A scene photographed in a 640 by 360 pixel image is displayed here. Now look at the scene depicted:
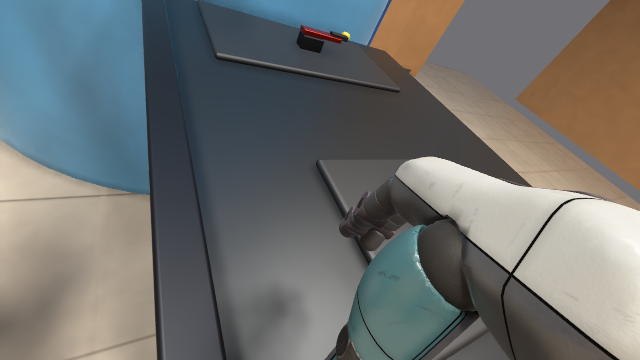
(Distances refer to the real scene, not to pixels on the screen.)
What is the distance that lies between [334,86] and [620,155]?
7.30m

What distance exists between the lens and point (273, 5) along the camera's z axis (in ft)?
2.85

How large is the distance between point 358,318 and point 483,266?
5.3 centimetres

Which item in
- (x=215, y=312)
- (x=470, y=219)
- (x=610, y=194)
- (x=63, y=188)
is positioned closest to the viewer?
(x=470, y=219)

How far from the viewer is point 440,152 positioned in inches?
27.59

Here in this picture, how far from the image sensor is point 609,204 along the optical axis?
65mm

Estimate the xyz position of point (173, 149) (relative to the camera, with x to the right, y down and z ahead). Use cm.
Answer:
(-15.3, -3.2, 28.4)

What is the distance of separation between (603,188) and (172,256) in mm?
6103

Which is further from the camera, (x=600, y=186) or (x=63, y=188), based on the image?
(x=600, y=186)

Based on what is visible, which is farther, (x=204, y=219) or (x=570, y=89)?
(x=570, y=89)

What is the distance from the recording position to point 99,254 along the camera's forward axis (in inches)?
41.55

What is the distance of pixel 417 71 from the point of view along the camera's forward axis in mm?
4522

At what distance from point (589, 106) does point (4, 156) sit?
8.29 metres

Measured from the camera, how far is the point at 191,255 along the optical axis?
0.22 m

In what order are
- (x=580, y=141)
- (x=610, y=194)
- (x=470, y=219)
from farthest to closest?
(x=580, y=141), (x=610, y=194), (x=470, y=219)

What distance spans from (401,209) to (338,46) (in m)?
0.95

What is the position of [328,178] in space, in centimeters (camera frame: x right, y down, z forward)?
(1.4, -0.2, 43.5)

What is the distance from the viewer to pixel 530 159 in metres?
3.88

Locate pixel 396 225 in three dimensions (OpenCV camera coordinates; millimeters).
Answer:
(65, 39, 231)

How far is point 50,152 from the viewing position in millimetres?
1141

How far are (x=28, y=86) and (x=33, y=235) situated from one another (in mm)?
541

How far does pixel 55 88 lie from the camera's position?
3.047 feet

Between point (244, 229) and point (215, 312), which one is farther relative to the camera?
point (244, 229)
